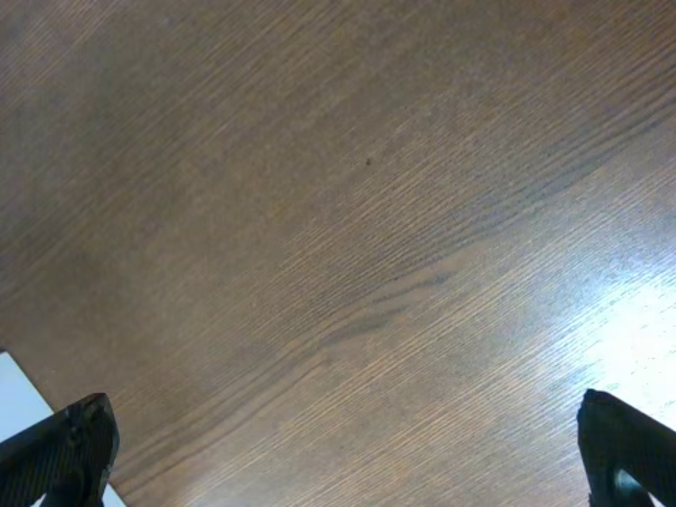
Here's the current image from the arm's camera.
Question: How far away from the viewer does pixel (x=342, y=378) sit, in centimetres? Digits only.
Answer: 31.5

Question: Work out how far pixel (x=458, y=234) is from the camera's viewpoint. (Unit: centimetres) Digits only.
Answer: 30.0

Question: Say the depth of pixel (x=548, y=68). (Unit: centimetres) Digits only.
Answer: 28.6

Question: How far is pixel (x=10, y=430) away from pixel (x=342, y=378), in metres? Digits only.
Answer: 0.220

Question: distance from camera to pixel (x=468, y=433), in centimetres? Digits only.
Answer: 31.2

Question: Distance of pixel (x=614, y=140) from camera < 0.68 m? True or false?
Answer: True.

